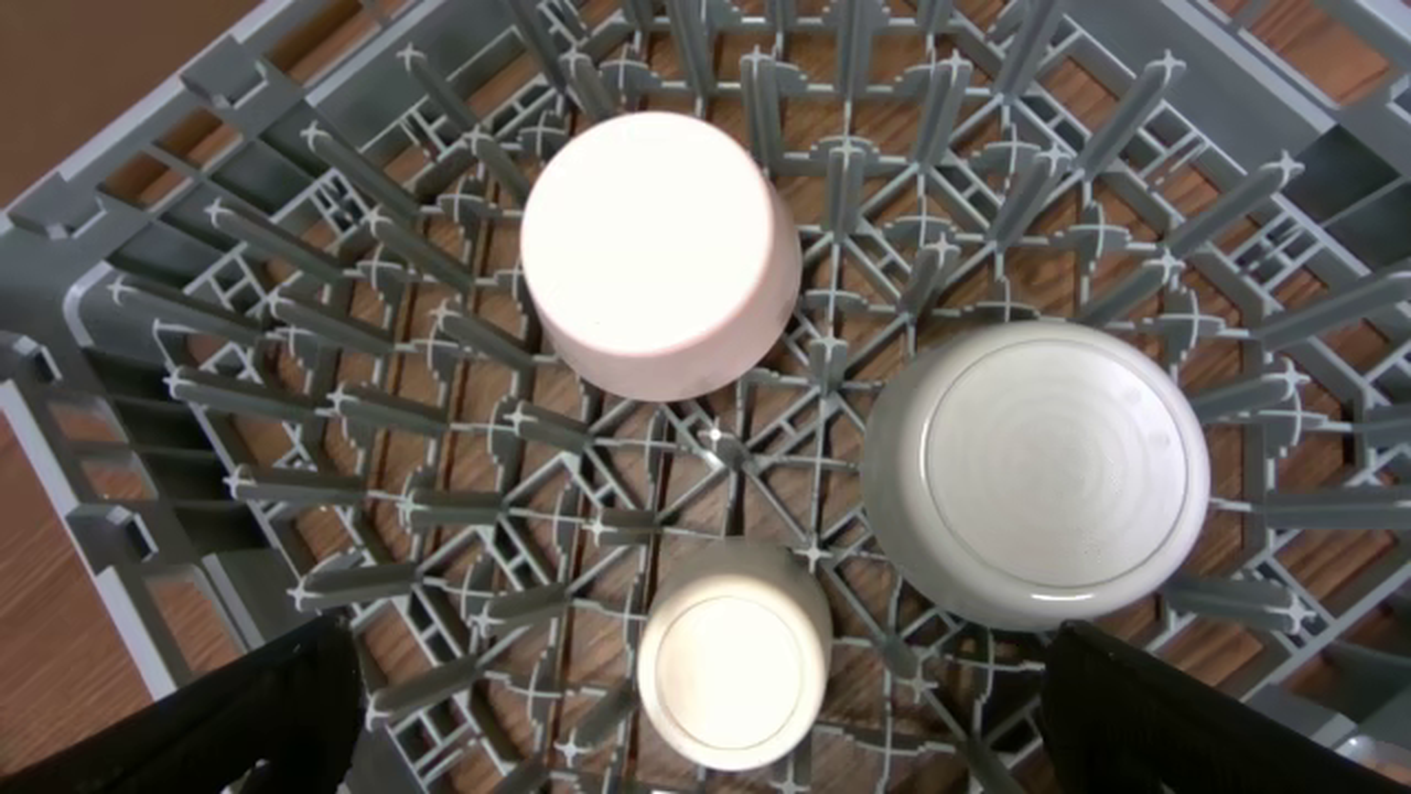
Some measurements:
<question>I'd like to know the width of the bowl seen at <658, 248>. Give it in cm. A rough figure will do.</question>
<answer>10 cm</answer>
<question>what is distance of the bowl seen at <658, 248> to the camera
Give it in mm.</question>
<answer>268 mm</answer>
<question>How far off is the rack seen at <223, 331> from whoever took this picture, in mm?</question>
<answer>355 mm</answer>
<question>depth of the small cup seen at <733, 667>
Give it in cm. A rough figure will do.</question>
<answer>22 cm</answer>
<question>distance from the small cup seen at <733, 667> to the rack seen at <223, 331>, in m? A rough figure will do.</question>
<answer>0.31 m</answer>
